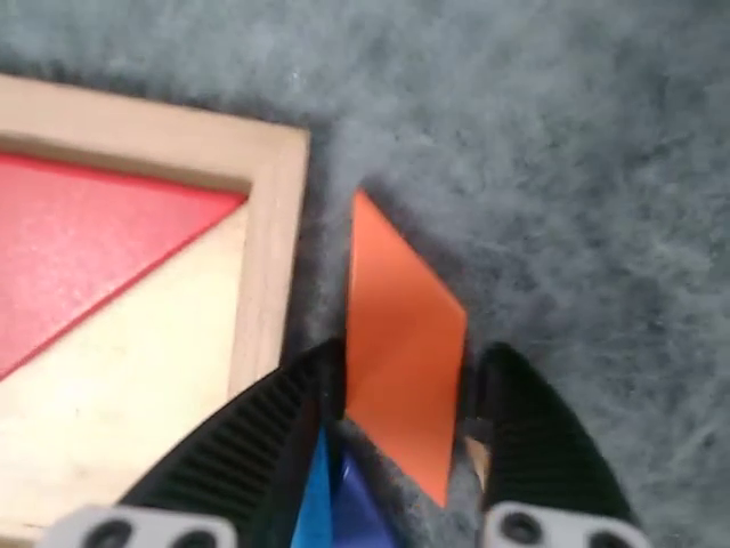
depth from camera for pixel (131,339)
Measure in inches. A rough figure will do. It's about 5 inches away.
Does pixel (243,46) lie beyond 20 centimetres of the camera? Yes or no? no
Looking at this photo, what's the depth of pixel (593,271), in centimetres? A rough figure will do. Roughly 11 centimetres.
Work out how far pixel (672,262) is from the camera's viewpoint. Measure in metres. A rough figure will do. The depth is 0.11 metres.
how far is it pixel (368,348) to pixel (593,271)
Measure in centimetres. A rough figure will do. About 5 centimetres.
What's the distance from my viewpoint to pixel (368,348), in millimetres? The depth is 114 millimetres.
